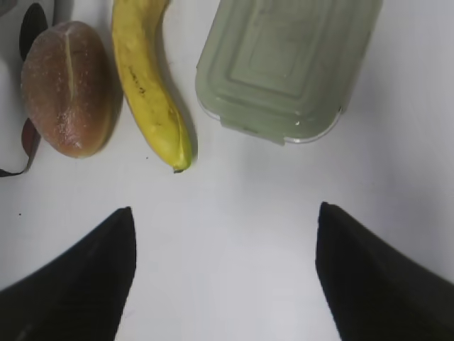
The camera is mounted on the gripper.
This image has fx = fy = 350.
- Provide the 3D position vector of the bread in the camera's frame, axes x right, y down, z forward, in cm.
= (-12.1, -6.0, 26.4)
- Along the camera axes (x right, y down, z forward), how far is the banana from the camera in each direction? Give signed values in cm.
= (-7.4, -11.2, 28.2)
